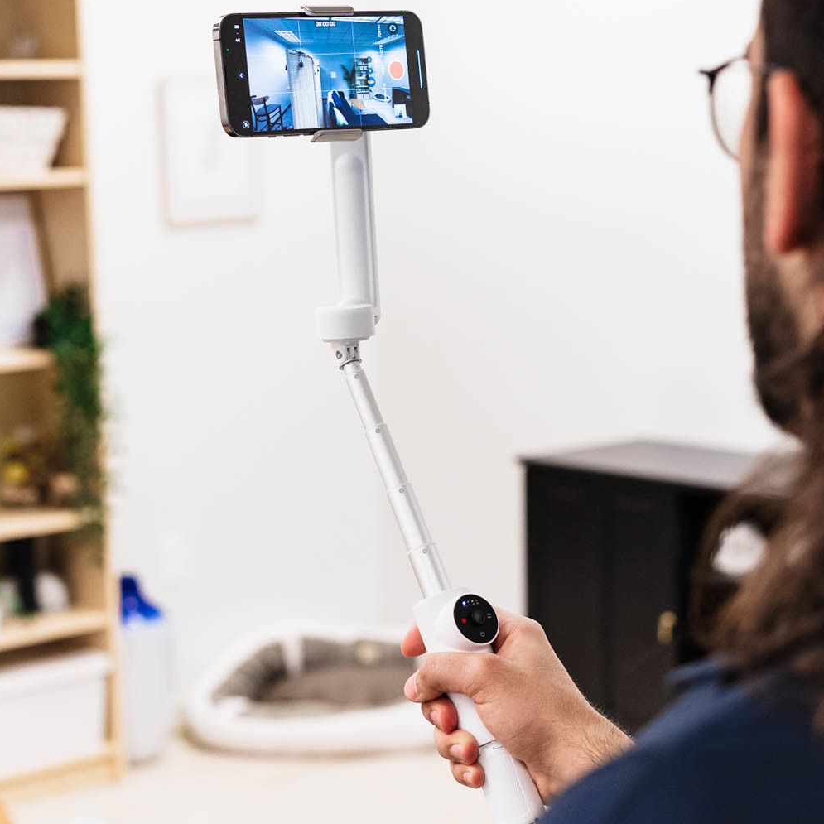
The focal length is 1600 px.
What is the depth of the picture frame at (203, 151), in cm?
413.7
